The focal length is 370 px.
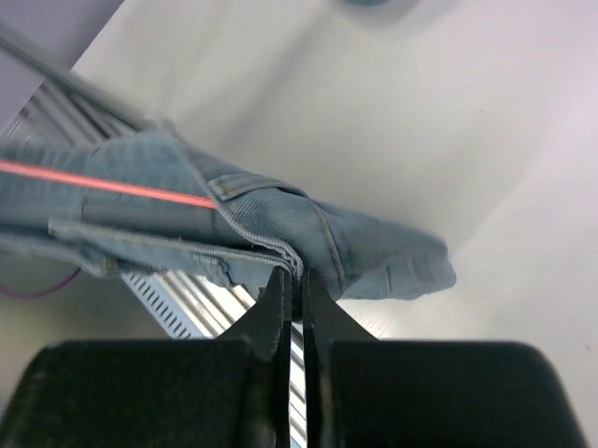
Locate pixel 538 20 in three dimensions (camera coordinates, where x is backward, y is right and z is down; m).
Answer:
(-0.450, 0.294, -0.259)

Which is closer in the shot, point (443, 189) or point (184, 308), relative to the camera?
point (443, 189)

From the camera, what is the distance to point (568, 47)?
43.7 cm

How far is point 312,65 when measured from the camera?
1.723 feet

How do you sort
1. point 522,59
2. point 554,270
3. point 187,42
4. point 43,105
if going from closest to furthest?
point 554,270 < point 522,59 < point 187,42 < point 43,105

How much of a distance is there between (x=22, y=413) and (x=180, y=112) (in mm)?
604

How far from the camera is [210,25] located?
0.584 metres

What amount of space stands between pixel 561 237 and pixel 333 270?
38.5cm

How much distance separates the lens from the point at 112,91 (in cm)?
61.9

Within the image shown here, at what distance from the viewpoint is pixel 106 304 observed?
1.846ft

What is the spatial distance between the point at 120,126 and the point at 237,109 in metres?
0.217

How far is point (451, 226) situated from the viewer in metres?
0.444

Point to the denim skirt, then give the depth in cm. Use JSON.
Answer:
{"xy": [280, 225], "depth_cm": 14.8}

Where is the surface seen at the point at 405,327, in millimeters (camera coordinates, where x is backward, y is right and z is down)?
(-443, 125, 120)

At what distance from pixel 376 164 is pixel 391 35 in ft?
0.609

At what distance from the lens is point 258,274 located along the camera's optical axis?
147mm

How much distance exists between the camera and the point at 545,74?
440 mm

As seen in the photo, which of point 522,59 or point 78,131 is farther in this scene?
point 78,131

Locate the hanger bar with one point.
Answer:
(93, 179)
